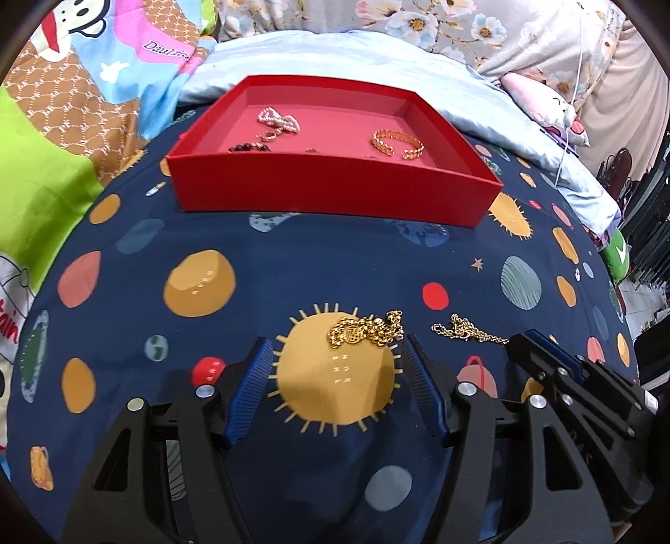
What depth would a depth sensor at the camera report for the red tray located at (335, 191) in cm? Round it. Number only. 16
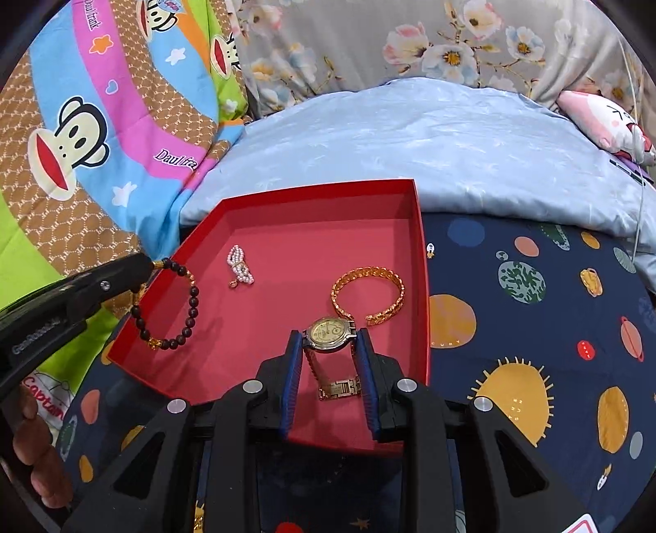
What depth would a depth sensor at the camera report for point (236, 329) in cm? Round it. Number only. 21
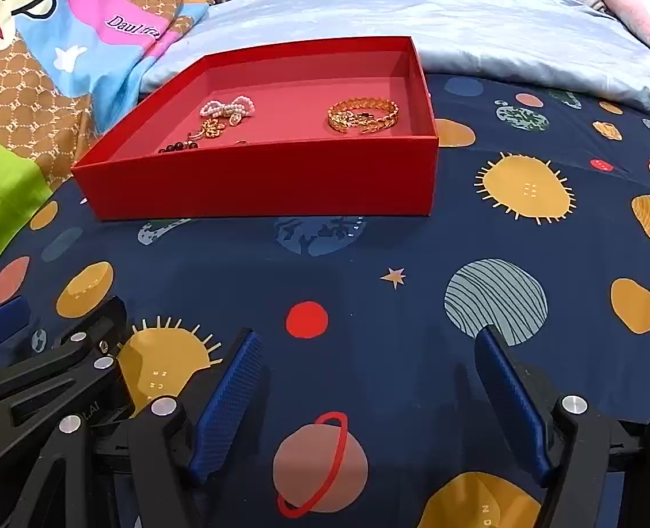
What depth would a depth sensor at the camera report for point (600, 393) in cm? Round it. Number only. 11
